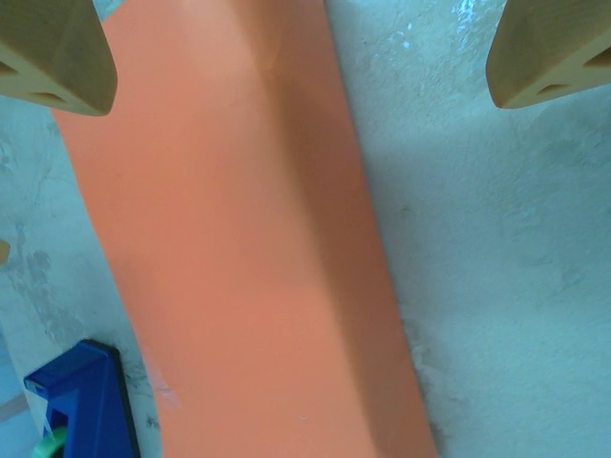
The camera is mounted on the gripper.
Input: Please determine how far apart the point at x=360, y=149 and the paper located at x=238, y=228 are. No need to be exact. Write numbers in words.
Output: Eight centimetres
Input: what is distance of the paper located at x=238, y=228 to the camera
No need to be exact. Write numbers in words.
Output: Sixteen centimetres
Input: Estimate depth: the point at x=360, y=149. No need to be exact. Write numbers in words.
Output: Twenty centimetres
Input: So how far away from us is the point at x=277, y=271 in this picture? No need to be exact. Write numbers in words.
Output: Sixteen centimetres
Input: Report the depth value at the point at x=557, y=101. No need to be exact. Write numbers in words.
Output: Fifteen centimetres
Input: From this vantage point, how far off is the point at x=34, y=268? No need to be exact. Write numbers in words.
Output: Forty-four centimetres
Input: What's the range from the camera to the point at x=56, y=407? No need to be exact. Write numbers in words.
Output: Thirty-six centimetres
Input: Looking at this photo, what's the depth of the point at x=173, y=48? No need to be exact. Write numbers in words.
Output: Sixteen centimetres
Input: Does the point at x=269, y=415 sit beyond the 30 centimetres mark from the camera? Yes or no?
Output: No
